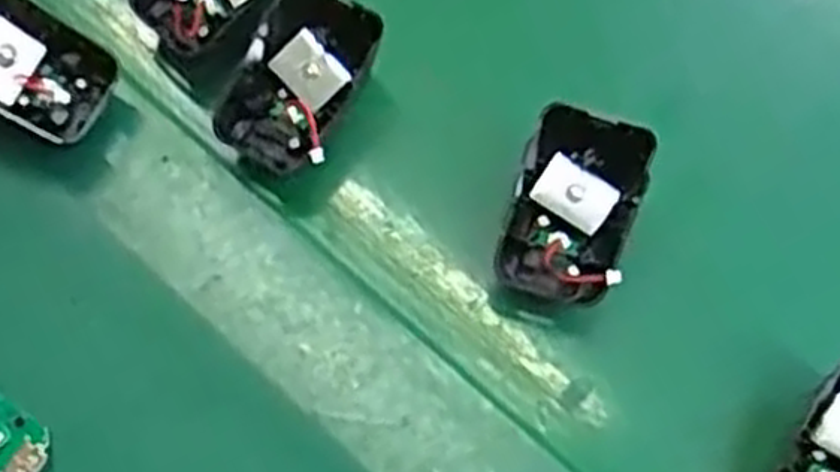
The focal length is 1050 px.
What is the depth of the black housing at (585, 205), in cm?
39.0
